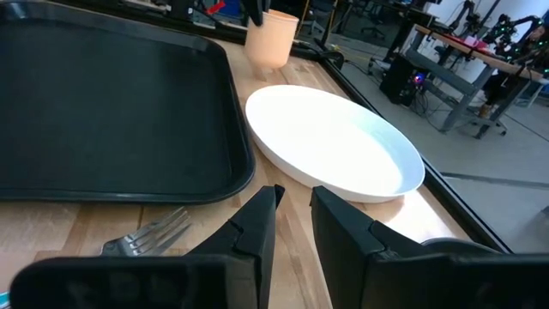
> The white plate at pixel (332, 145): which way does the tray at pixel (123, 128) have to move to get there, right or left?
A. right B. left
A. right
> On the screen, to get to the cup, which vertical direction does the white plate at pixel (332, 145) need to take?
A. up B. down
A. up
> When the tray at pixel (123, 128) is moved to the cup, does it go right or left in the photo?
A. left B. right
B. right
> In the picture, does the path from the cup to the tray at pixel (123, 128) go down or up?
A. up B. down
B. down
